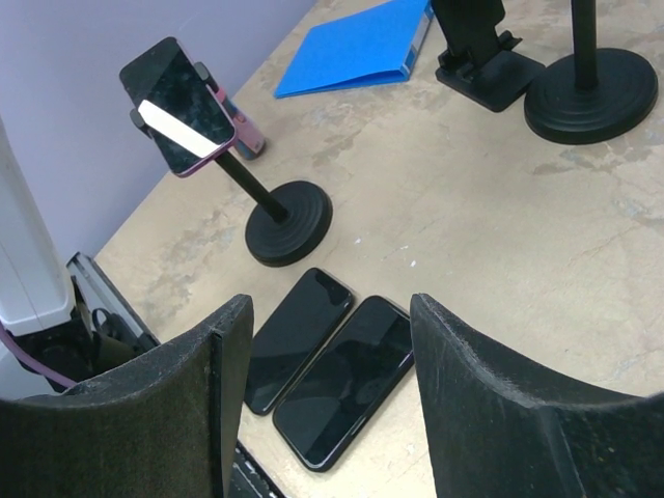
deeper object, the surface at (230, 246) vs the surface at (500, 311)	surface at (230, 246)
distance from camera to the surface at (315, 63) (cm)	67.9
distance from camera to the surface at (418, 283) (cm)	41.6
